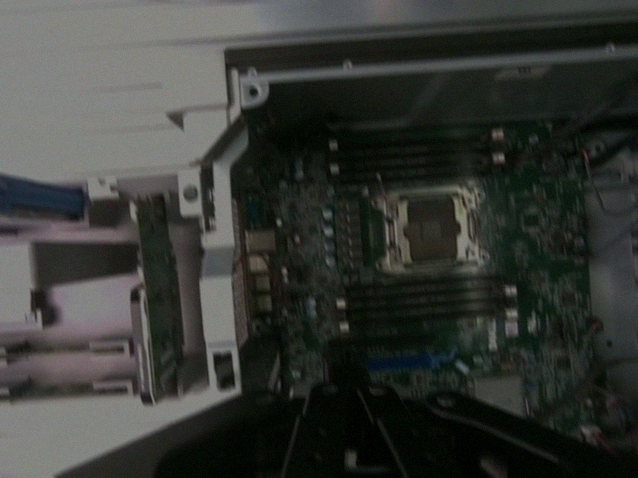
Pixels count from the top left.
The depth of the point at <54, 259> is 247 mm.
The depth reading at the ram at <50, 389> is 361 mm.
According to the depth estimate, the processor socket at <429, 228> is 352 mm from the camera.
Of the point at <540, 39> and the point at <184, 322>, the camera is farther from the point at <184, 322>.
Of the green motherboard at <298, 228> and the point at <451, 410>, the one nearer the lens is the point at <451, 410>.
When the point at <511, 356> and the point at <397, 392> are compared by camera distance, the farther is the point at <511, 356>.
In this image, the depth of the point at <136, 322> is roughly 293 mm.
